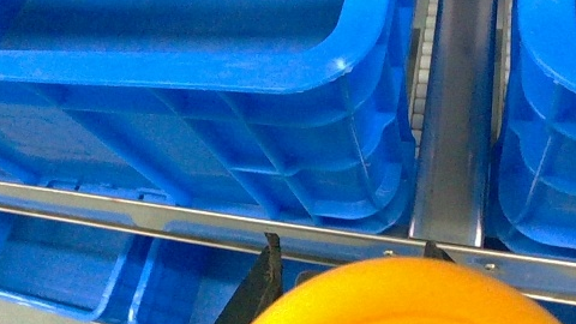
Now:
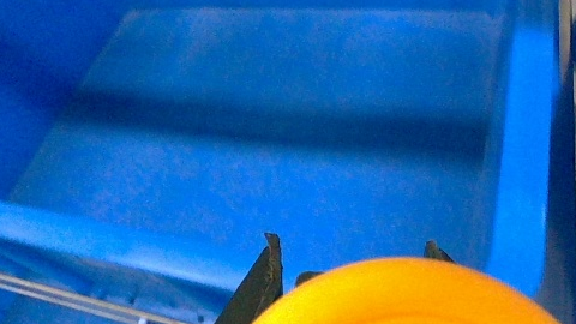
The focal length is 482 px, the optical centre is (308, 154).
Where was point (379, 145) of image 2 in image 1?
[314, 28]
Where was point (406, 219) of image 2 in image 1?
hidden
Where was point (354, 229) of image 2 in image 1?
hidden
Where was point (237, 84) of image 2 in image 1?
out of view
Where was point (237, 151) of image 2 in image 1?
[179, 48]
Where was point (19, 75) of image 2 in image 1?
out of view
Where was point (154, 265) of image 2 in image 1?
[39, 73]
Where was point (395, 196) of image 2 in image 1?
hidden
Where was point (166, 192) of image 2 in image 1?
hidden
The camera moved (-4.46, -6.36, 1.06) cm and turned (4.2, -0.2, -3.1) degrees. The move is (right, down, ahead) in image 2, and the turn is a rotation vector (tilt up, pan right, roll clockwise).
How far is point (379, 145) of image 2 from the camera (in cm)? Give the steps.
Match in image 1: (314, 28)
Lens distortion: small
With the camera's turn undone = (314, 28) rotated by (-4.2, 0.2, 3.1) degrees = (321, 66)
Parallax in y = 66 - 145 = -79 px
Pixels from centre = 66 - 154 = -88 px
Depth = (focal length × move down - pixels from centre × move ahead) / parallax = (482 × (-6.36) - (-88) × 1.06) / (-79) = (-3065.52 - (-93.28)) / (-79) = -2972.24 / (-79) = 37.6 cm
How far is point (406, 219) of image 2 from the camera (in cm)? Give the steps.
Match in image 1: hidden, so can't triangulate
Depth ≈ 33.3 cm
